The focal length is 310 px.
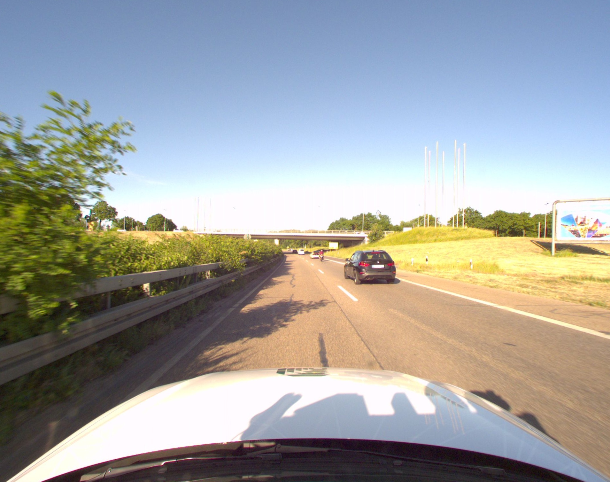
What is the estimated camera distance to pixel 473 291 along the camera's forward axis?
11.2 m

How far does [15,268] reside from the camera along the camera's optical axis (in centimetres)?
259

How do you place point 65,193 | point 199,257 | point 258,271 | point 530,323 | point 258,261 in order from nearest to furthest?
point 65,193
point 530,323
point 199,257
point 258,261
point 258,271

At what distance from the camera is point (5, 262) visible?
98.0 inches

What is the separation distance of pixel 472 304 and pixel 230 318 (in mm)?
6551

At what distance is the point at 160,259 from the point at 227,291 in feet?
11.0

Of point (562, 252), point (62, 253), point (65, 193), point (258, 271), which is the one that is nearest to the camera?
point (62, 253)

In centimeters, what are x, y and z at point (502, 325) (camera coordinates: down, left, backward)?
(164, -387, -614)

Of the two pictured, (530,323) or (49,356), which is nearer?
(49,356)

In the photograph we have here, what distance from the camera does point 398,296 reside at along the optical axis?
403 inches

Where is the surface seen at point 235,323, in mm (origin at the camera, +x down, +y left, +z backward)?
(1763, 1498, -6570)

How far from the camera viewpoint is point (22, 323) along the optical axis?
9.52ft

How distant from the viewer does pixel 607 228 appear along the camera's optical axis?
41873 millimetres

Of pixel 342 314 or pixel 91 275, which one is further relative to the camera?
pixel 342 314

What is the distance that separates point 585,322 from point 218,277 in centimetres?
896

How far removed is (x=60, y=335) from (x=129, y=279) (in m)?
1.74

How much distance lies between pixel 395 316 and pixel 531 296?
602 cm

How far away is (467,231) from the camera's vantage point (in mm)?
63132

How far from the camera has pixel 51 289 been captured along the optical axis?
3.22 meters

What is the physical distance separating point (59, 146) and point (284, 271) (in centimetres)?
2029

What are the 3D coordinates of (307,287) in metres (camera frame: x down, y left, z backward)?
(1.93, -0.10, -12.75)

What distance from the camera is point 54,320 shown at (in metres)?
3.02

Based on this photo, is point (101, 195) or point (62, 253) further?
point (101, 195)
